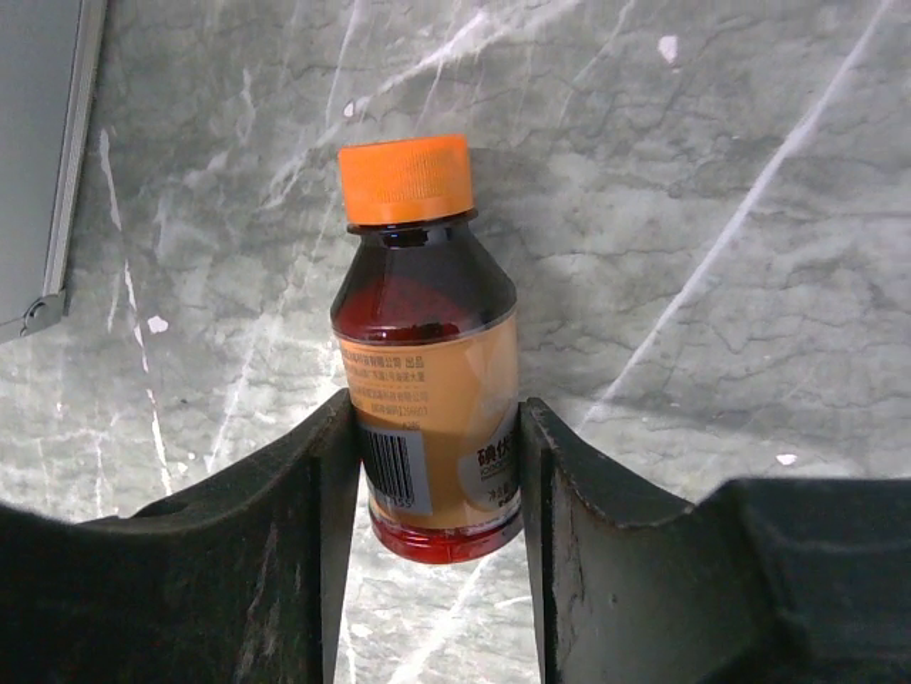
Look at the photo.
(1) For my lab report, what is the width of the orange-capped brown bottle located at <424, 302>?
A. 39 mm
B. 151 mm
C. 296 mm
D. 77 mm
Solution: A
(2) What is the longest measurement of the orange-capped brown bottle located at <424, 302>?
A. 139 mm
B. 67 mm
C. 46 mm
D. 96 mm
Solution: D
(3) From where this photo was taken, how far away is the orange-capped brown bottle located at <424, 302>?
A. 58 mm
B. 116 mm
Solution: B
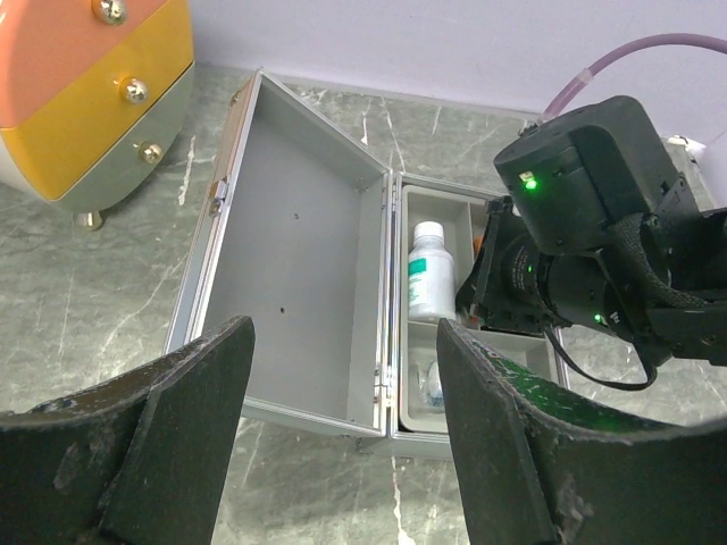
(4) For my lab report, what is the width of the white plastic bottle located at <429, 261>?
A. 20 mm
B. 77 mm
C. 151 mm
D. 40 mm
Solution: D
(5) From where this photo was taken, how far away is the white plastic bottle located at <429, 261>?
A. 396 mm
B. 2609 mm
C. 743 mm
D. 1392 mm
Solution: A
